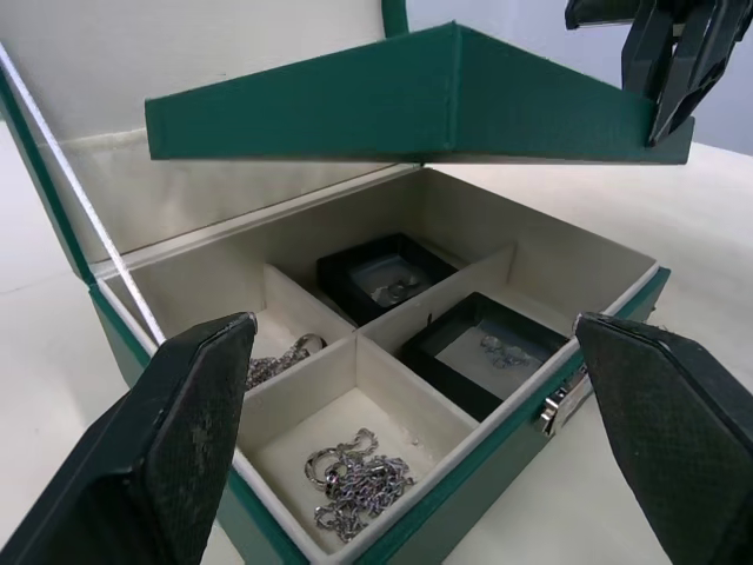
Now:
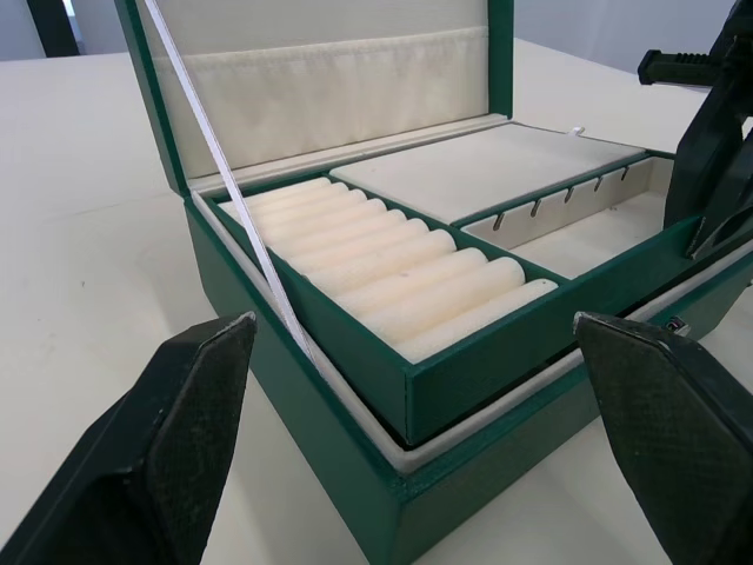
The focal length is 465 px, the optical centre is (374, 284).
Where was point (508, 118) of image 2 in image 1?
[421, 165]
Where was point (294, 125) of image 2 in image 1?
[205, 195]
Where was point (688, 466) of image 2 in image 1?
on the gripper
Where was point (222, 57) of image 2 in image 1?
[120, 136]
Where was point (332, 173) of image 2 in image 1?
[247, 242]
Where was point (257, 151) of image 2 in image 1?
[167, 225]
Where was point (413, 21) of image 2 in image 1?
hidden
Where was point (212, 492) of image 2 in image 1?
on the gripper
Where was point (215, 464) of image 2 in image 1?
on the gripper
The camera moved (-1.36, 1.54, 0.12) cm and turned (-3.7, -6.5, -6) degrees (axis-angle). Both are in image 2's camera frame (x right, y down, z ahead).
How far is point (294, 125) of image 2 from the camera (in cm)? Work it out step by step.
In image 1: (205, 195)
Lens distortion: small
With the camera's turn undone = (205, 195) rotated by (3.7, 6.5, 6) degrees = (272, 153)
Shift in y = 153 - 125 = 28 px
Pixels from centre = 153 - 284 = -131 px
Depth = (focal length * move down - pixels from centre * move ahead) / shift = (465 * 1.54 - (-131) * 0.12) / 28 = (716.1 - (-15.72)) / 28 = 731.82 / 28 = 26.1 cm
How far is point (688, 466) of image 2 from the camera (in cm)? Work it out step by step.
In image 1: it moves with the camera, so can't triangulate
Depth by eye ≈ 6.6 cm
